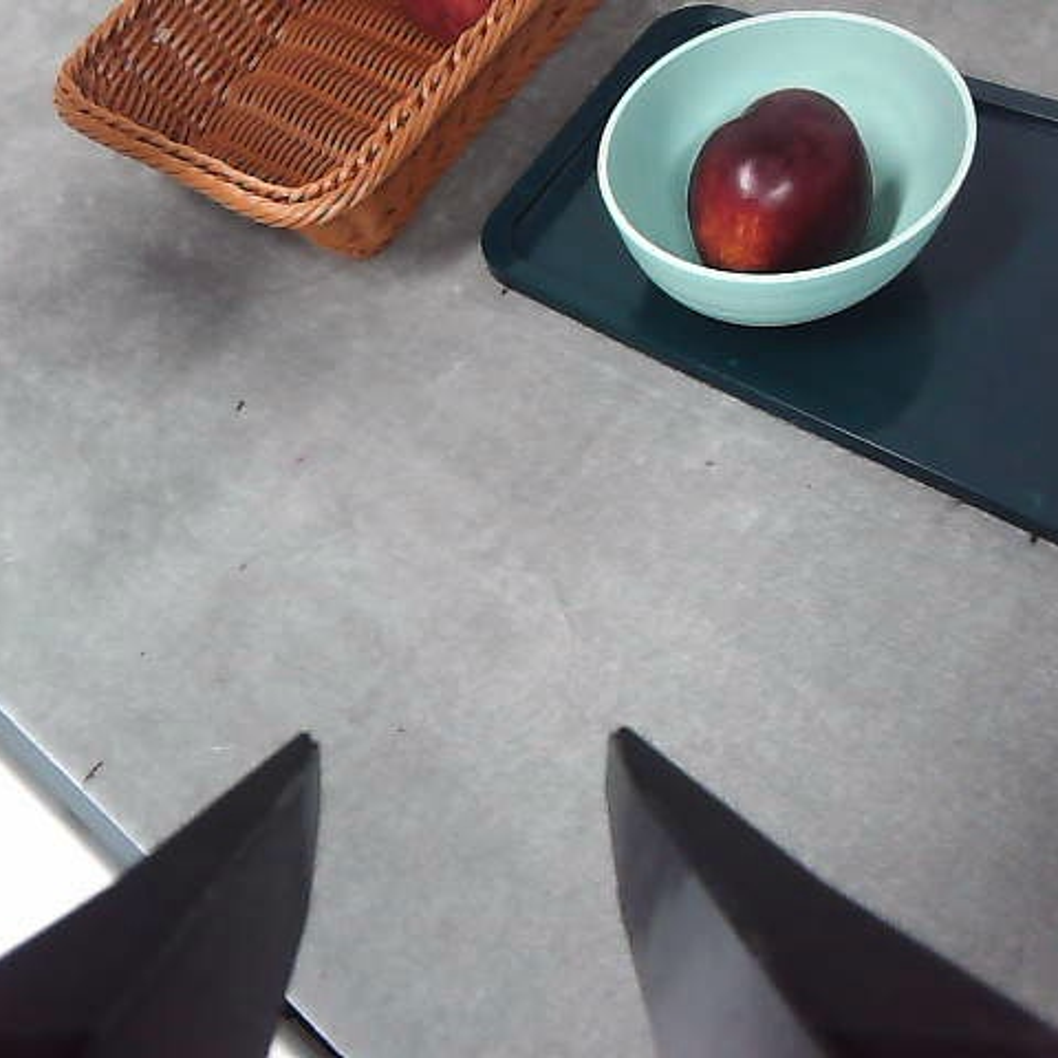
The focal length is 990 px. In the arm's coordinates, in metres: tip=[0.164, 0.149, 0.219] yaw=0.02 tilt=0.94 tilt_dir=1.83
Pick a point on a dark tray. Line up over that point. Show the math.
Dark tray: at (1039, 331)
Where the gripper would land: (668, 963)
Offset right in the image ≈ 0.146 m
Offset up in the image ≈ 0.192 m
Image right, in the arm's axes = (cos(yaw), sin(yaw)) = (cos(0.02), sin(0.02)) = (1.000, 0.020)
Image up, in the arm's axes = (-sin(yaw), cos(yaw)) = (-0.020, 1.000)
Move = offset right × image right + offset up × image up = 0.146 × (1.000, 0.020) + 0.192 × (-0.020, 1.000) = (0.142, 0.195) m
Target = tip + move = (0.164, 0.149) + (0.142, 0.195) = (0.306, 0.344) m
Distance to move = √(0.142² + 0.195²) = 0.241 m
Lined up to begin with (within 0.02 m)? 0.241 ≥ 0.02, so no
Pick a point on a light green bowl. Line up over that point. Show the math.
Light green bowl: at (902, 111)
Where the gripper would land: (668, 963)
Offset right in the image ≈ 0.114 m
Offset up in the image ≈ 0.266 m
Image right, in the arm's axes = (cos(yaw), sin(yaw)) = (cos(0.02), sin(0.02)) = (1.000, 0.020)
Image up, in the arm's axes = (-sin(yaw), cos(yaw)) = (-0.020, 1.000)
Move = offset right × image right + offset up × image up = 0.114 × (1.000, 0.020) + 0.266 × (-0.020, 1.000) = (0.109, 0.268) m
Target = tip + move = (0.164, 0.149) + (0.109, 0.268) = (0.273, 0.417) m
Distance to move = √(0.109² + 0.268²) = 0.289 m
Lined up to begin with (within 0.02 m)? 0.289 ≥ 0.02, so no
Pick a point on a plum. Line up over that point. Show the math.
Plum: at (779, 179)
Where the gripper would land: (668, 963)
Offset right in the image ≈ 0.068 m
Offset up in the image ≈ 0.229 m
Image right, in the arm's axes = (cos(yaw), sin(yaw)) = (cos(0.02), sin(0.02)) = (1.000, 0.020)
Image up, in the arm's axes = (-sin(yaw), cos(yaw)) = (-0.020, 1.000)
Move = offset right × image right + offset up × image up = 0.068 × (1.000, 0.020) + 0.229 × (-0.020, 1.000) = (0.063, 0.230) m
Target = tip + move = (0.164, 0.149) + (0.063, 0.230) = (0.227, 0.379) m
Distance to move = √(0.063² + 0.230²) = 0.238 m
Lined up to begin with (within 0.02 m)? 0.238 ≥ 0.02, so no
